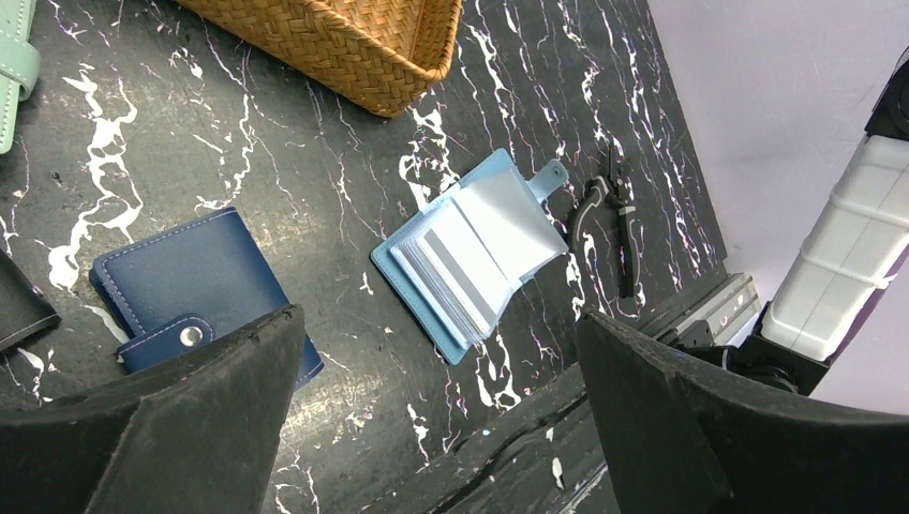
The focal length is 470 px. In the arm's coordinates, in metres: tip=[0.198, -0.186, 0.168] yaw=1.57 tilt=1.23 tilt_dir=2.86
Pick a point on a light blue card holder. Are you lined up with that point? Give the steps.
Light blue card holder: pixel (550, 177)
Going straight down, the gripper lands at: (276, 344)
Offset right in the image ≈ 0.201 m
Offset up in the image ≈ 0.145 m
Image right, in the arm's axes = (cos(yaw), sin(yaw)) = (cos(1.57), sin(1.57)) = (0.001, 1.000)
Image up, in the arm's axes = (-sin(yaw), cos(yaw)) = (-1.000, 0.001)
Move = offset right · image right + offset up · image up = 0.201 · (0.001, 1.000) + 0.145 · (-1.000, 0.001) = (-0.145, 0.201) m
Target = tip + move = (0.198, -0.186) + (-0.145, 0.201) = (0.053, 0.015) m
Length of the move = √((-0.145)² + 0.201²) = 0.248 m
Lined up (within 0.02 m)? 0.248 ≥ 0.02, so no
